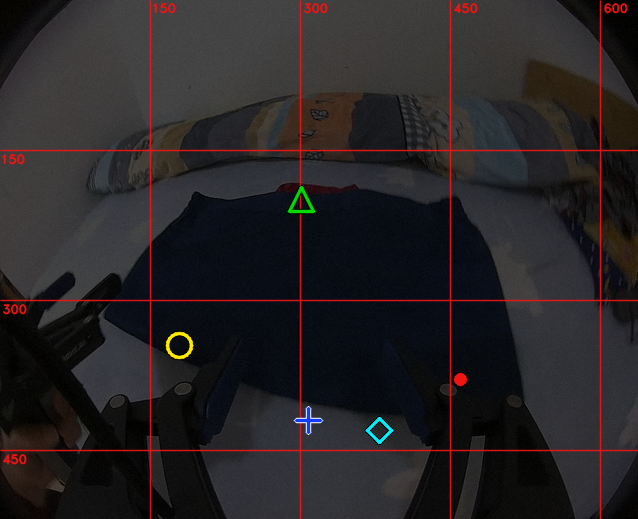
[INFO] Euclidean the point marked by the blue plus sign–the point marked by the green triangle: 0.328 m.
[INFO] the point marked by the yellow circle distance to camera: 0.265 m.
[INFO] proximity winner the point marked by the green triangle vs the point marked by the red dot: The point marked by the red dot.
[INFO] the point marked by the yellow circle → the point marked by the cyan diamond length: 0.247 m.
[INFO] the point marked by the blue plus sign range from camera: 0.207 m.
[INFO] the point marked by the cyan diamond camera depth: 0.192 m.
